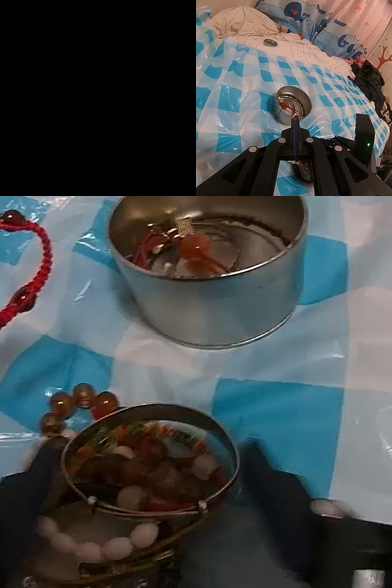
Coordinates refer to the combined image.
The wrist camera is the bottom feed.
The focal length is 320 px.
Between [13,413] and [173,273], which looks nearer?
[13,413]

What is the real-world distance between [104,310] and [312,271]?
0.400ft

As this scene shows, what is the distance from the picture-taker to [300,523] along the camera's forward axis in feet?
0.252

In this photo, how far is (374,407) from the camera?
12.0cm

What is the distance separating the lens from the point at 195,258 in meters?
0.170

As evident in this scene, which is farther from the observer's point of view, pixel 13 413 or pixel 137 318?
pixel 137 318

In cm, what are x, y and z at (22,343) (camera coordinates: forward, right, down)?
(16.6, -10.0, -2.7)

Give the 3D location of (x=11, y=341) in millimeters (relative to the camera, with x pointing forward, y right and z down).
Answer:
(167, -109, -29)

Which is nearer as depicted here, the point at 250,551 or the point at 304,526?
the point at 304,526

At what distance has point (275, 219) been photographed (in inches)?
6.37

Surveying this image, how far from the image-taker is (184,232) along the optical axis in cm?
18.1

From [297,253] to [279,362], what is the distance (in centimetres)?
4.8

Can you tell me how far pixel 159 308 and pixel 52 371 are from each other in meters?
0.068

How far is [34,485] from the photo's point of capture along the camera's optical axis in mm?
84

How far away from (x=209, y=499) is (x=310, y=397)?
0.059 meters

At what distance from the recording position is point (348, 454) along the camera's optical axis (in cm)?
11.7

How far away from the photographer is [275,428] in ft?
0.425
